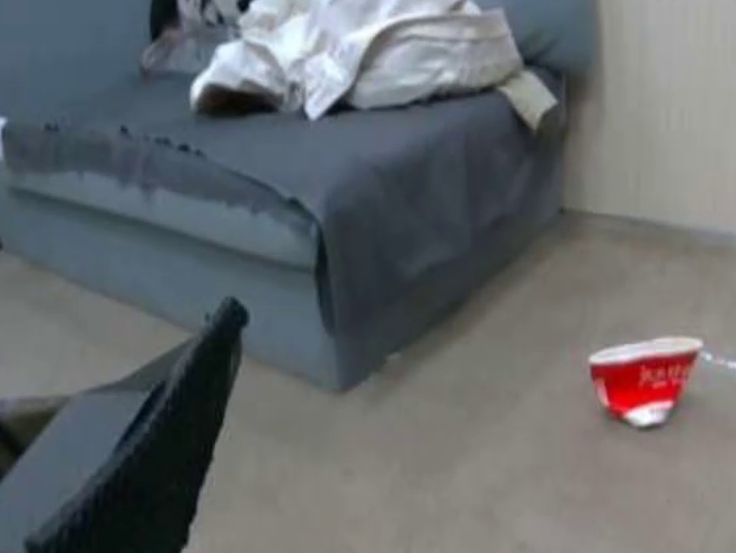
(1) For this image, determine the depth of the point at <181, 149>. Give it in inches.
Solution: 46.0 inches.
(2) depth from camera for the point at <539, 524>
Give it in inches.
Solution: 29.2 inches.
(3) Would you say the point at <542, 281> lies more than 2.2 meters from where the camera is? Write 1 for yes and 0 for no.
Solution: 0
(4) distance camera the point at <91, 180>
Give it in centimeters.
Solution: 140.9 centimeters.
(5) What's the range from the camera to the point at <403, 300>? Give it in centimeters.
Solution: 110.8 centimeters.
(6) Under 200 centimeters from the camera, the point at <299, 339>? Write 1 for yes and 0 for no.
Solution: 1
